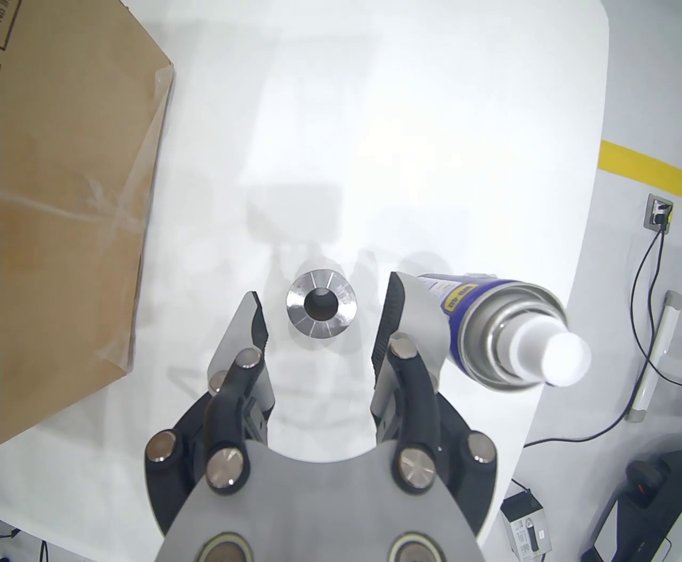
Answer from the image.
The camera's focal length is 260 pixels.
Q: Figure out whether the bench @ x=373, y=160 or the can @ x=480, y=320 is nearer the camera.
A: Looks like the can.
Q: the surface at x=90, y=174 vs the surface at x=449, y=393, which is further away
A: The surface at x=449, y=393 sits farther back.
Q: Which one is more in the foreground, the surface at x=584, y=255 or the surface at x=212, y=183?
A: It's the surface at x=212, y=183.
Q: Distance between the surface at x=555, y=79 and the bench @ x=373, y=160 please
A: Roughly 15.0 cm in a straight line.
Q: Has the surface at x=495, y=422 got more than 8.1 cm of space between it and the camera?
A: yes
